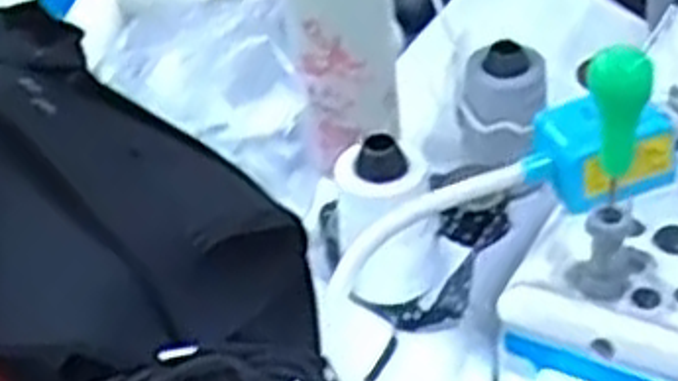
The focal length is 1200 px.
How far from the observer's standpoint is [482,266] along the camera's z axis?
29.77 inches

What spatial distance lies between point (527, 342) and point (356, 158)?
26.6 cm

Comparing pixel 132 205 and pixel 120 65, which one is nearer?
pixel 132 205

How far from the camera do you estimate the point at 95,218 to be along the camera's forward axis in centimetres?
70.1

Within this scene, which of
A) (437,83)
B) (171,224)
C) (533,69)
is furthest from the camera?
(437,83)

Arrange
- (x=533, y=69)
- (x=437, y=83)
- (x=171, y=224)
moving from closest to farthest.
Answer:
(x=171, y=224) < (x=533, y=69) < (x=437, y=83)

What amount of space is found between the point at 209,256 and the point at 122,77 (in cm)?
27.3

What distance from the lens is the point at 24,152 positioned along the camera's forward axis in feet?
2.384

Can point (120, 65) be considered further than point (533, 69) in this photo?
Yes

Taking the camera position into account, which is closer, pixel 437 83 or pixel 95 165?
pixel 95 165

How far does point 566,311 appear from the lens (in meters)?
0.454

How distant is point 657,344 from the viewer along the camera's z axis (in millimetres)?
438

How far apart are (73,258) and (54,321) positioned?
0.036 m

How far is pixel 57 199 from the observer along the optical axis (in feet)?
2.334

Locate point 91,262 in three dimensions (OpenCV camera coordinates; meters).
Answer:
(-0.139, 0.040, 0.692)

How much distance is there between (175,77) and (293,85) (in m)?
0.100

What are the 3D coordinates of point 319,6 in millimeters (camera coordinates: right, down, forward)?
(-12, -118, 768)

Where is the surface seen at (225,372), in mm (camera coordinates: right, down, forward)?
(-64, 102, 683)

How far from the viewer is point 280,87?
32.56 inches

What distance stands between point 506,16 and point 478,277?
1.244 feet

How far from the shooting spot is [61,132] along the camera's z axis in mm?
754

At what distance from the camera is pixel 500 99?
0.777 metres

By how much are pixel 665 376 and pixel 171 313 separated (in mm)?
334
